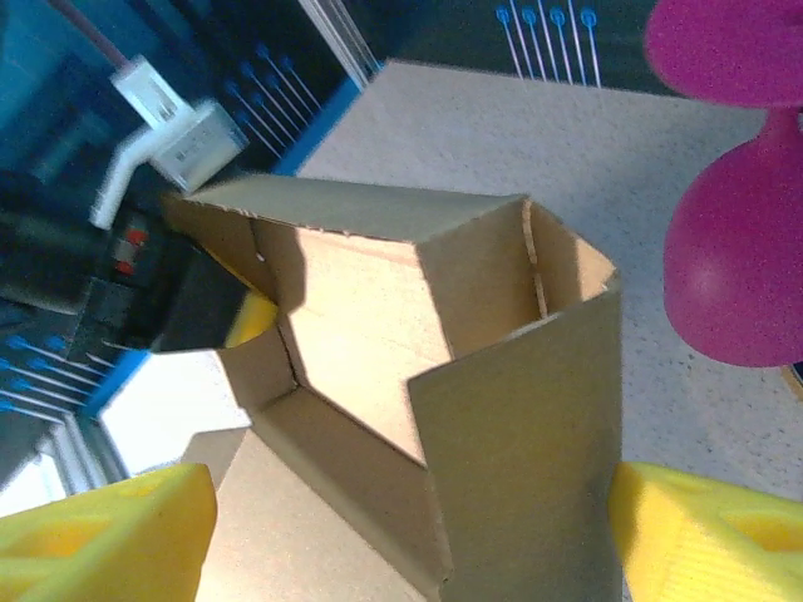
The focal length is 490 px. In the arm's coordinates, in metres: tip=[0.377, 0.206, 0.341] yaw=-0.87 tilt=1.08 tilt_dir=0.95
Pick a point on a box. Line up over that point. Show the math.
Box: at (349, 485)
Spot straight below the gripper: (611, 579)
Error right in the picture ≈ -0.090 m
Error up in the picture ≈ 0.033 m
Picture right, in the arm's axes = (cos(yaw), sin(yaw)) = (cos(-0.87), sin(-0.87)) = (0.645, -0.764)
Picture up, in the arm's axes = (-sin(yaw), cos(yaw)) = (0.764, 0.645)
Move = error right × picture right + error up × picture up = -0.090 × (0.645, -0.764) + 0.033 × (0.764, 0.645) = (-0.033, 0.090) m
New position = tip + move = (0.377, 0.206) + (-0.033, 0.090) = (0.344, 0.296) m
Distance to move = √((-0.033)² + 0.090²) = 0.096 m
Lined up to begin with (within 0.02 m)? 0.096 ≥ 0.02, so no
